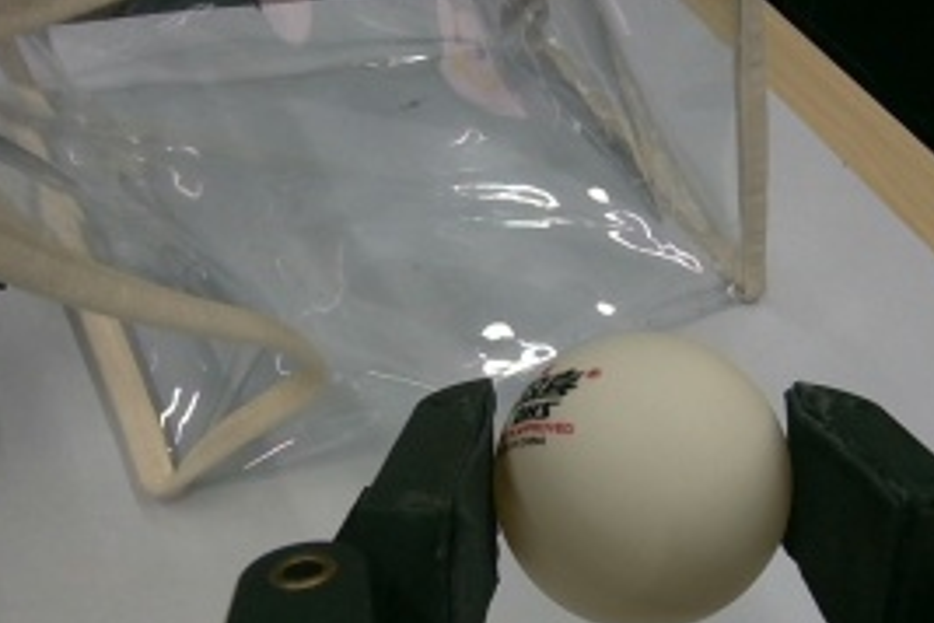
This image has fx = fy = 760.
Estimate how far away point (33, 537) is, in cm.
22.3
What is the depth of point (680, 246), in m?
0.35
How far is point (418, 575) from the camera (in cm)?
7.1
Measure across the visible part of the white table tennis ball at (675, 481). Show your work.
Actual span: about 3.5 cm
Edge pixels: (498, 481), (788, 481)
Span in the image = 788 - 498 = 290 px
